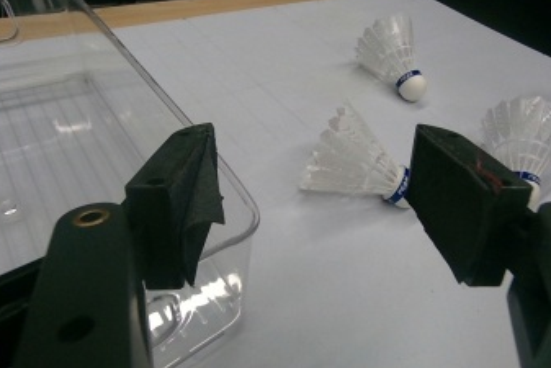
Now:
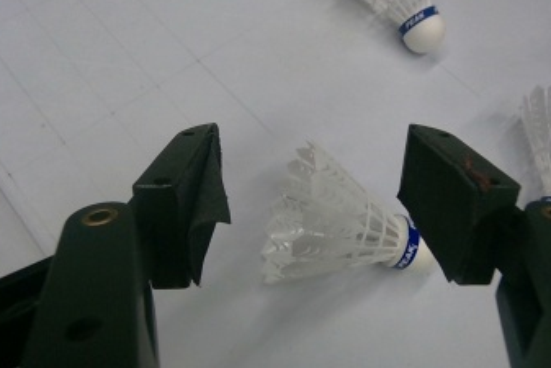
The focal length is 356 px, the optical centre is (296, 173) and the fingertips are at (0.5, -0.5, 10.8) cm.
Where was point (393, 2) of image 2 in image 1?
[392, 67]
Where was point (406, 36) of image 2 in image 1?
[401, 88]
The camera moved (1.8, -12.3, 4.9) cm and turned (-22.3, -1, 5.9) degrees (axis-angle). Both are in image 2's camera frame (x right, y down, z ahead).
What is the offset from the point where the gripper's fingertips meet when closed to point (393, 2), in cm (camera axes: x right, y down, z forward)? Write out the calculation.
In image 1: (392, 67)
Lens distortion: small
Corrected for the turn = (392, 67) rotated by (22.3, 1, -5.9) degrees = (400, -128)
Parallax in y = -128 - 2 = -130 px
Pixels from centre = -128 - 173 = -301 px
Depth = (focal length * move down - pixels from centre * move ahead) / parallax = (356 * (-12.3) - (-301) * 4.9) / (-130) = (-4378.8 - (-1474.9)) / (-130) = -2903.9 / (-130) = 22.3 cm
Right of the camera = (x - centre x) * depth / focal length = (393 - 296) * 22.3 / 356 = 6.1 cm
Down from the camera = (y - centre y) * depth / focal length = (2 - 173) * 22.3 / 356 = -10.7 cm
Offset = (right, down, depth) - fingertips = (6.1, -10.7, 22.3) - (0.5, -0.5, 10.8) = (5.6, -10.2, 11.5) cm
Between the fingers? no
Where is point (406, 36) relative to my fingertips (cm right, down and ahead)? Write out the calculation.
In image 1: (401, 88)
Lens distortion: small
Corrected for the turn = (401, 88) rotated by (22.3, 1, -5.9) degrees = (411, -98)
Parallax in y = -98 - 36 = -134 px
Pixels from centre = -98 - 173 = -271 px
Depth = (focal length * move down - pixels from centre * move ahead) / parallax = (356 * (-12.3) - (-271) * 4.9) / (-134) = (-4378.8 - (-1327.9)) / (-134) = -3050.9 / (-134) = 22.8 cm
Right of the camera = (x - centre x) * depth / focal length = (406 - 296) * 22.8 / 356 = 7.0 cm
Down from the camera = (y - centre y) * depth / focal length = (36 - 173) * 22.8 / 356 = -8.8 cm
Offset = (right, down, depth) - fingertips = (7.0, -8.8, 22.8) - (0.5, -0.5, 10.8) = (6.5, -8.3, 12.0) cm
Between the fingers? no
